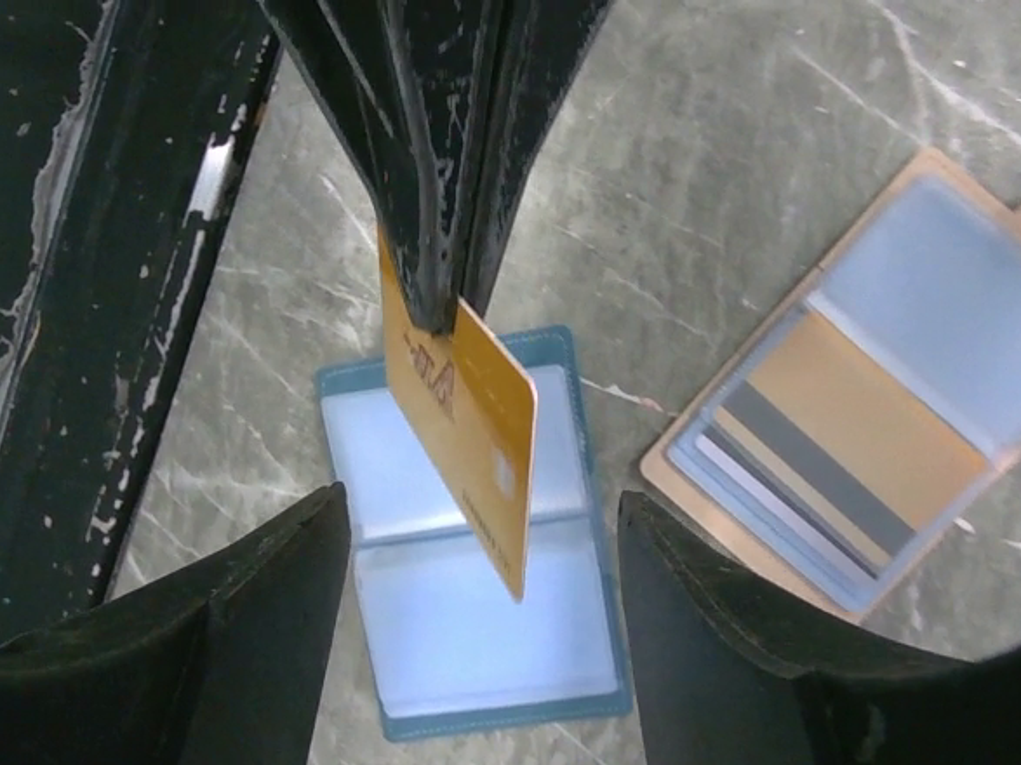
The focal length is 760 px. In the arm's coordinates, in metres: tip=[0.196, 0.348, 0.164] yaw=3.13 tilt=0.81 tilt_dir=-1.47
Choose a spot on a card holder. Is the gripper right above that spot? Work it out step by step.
Card holder: at (491, 661)
Spot straight below the gripper: (478, 508)
Error right in the image ≈ -0.017 m
Error up in the image ≈ -0.090 m
Image right, in the arm's axes = (cos(yaw), sin(yaw)) = (cos(3.13), sin(3.13)) = (-1.000, 0.012)
Image up, in the arm's axes = (-sin(yaw), cos(yaw)) = (-0.012, -1.000)
Move = error right × image right + error up × image up = -0.017 × (-1.000, 0.012) + (-0.090) × (-0.012, -1.000) = (0.018, 0.090) m
New position = tip + move = (0.196, 0.348) + (0.018, 0.090) = (0.214, 0.438) m
Distance to move = √(0.018² + 0.090²) = 0.092 m
Lined up (within 0.02 m)? 0.092 ≥ 0.02, so no
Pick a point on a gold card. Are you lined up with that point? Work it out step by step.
Gold card: at (460, 386)
Spot straight below the gripper: (478, 508)
Error right in the image ≈ -0.004 m
Error up in the image ≈ 0.024 m
Image right, in the arm's axes = (cos(yaw), sin(yaw)) = (cos(3.13), sin(3.13)) = (-1.000, 0.012)
Image up, in the arm's axes = (-sin(yaw), cos(yaw)) = (-0.012, -1.000)
Move = error right × image right + error up × image up = -0.004 × (-1.000, 0.012) + 0.024 × (-0.012, -1.000) = (0.004, -0.024) m
New position = tip + move = (0.196, 0.348) + (0.004, -0.024) = (0.200, 0.324) m
Distance to move = √(0.004² + (-0.024)²) = 0.024 m
Lined up (within 0.02 m)? 0.024 ≥ 0.02, so no
